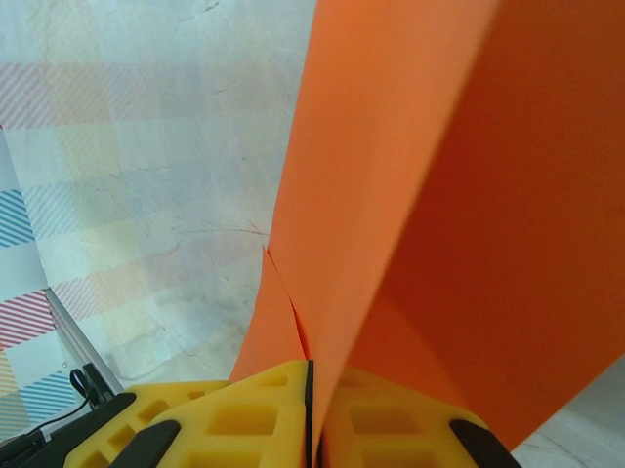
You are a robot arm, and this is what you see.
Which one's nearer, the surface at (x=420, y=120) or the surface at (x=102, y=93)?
the surface at (x=420, y=120)
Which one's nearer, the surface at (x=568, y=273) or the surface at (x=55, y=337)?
the surface at (x=568, y=273)
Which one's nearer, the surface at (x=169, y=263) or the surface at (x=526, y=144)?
the surface at (x=526, y=144)
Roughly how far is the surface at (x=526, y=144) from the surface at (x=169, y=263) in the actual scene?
19.5 cm
